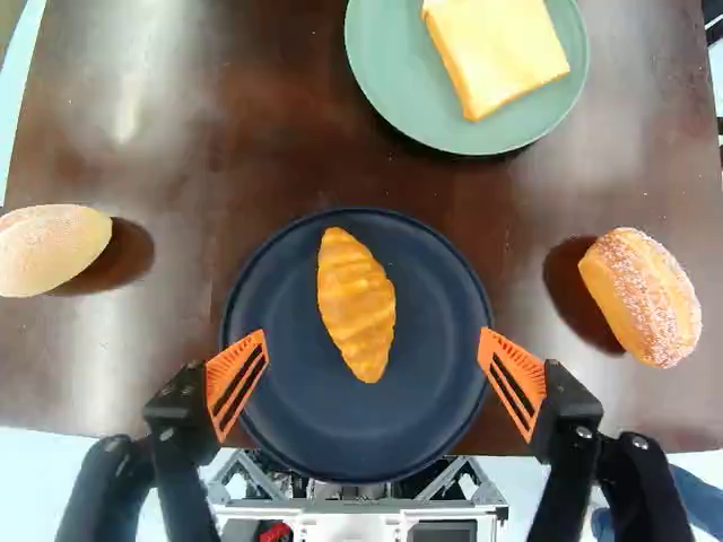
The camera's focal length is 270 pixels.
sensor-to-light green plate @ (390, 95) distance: 28 centimeters.
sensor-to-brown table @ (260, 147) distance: 28 centimeters.
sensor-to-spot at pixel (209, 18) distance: 28 centimeters.
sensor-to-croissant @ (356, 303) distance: 23 centimeters.
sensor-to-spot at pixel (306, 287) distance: 27 centimeters.
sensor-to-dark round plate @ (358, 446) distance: 26 centimeters.
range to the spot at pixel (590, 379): 28 centimeters.
